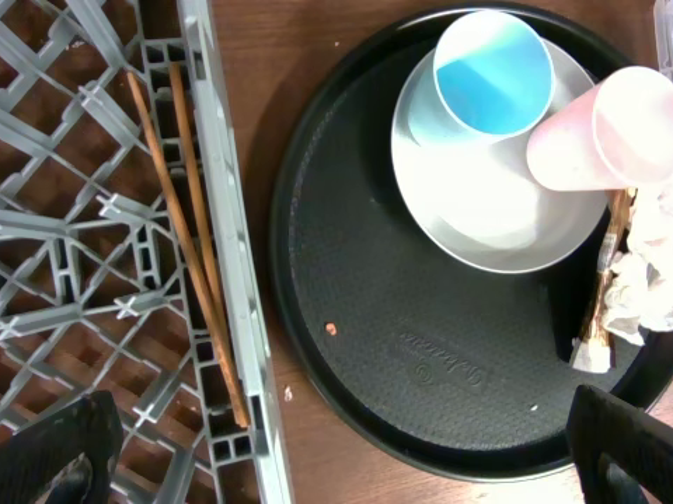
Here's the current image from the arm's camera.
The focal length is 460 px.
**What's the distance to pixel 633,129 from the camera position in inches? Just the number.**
12.4

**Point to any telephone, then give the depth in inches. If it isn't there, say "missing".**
missing

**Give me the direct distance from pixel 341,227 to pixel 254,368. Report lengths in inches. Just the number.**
5.6

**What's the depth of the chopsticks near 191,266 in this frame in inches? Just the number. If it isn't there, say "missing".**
11.6

